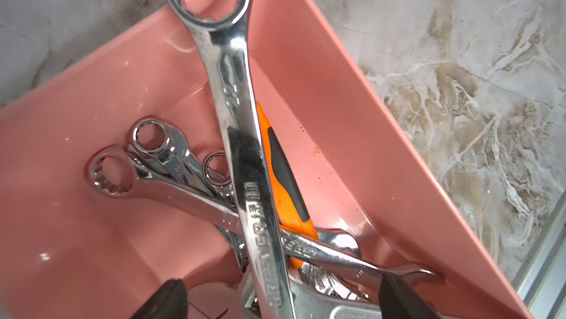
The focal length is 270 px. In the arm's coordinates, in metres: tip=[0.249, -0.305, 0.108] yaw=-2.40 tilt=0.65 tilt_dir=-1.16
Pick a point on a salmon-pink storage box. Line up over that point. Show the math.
Salmon-pink storage box: pixel (68, 253)
Where the gripper would land: (265, 258)
Gap right in the image ≈ -0.089 m
Gap up in the image ≈ 0.005 m
Image right, in the arm's axes = (cos(yaw), sin(yaw)) = (cos(-2.40), sin(-2.40)) = (-0.737, -0.675)
Image up, in the arm's axes = (-sin(yaw), cos(yaw)) = (0.675, -0.737)
Move = gap right * image right + gap up * image up = -0.089 * (-0.737, -0.675) + 0.005 * (0.675, -0.737) = (0.069, 0.056) m
Goal = tip + move = (0.249, -0.305) + (0.069, 0.056) = (0.318, -0.249) m
Distance to move = sqrt(0.069^2 + 0.056^2) = 0.089 m
Lined up before the move (within 0.02 m)? 0.089 >= 0.02, so no
